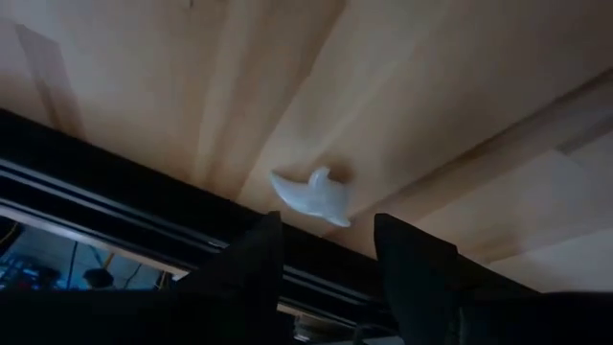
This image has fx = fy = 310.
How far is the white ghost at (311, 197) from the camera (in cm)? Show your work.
True span ≈ 2.6 cm
Opposite edges: (283, 199), (348, 196)
Apparent span = √((348 - 283)² + (199 - 196)²) = 65 px
Distance from the camera = focal length · true span / apparent span = 310 · 2.6 / 65 = 12.4 cm
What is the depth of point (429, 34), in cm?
6.7
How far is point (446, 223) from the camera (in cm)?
12.4
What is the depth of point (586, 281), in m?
0.13
